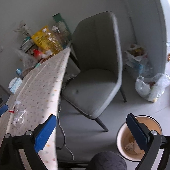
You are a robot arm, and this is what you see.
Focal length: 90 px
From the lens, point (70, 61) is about 118.3 cm away.
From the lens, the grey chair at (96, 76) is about 70.6 cm away.
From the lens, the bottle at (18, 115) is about 24.6 cm away.
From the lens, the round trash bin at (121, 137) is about 40.2 cm away.
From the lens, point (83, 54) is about 75.7 cm away.
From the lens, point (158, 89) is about 57.1 cm away.
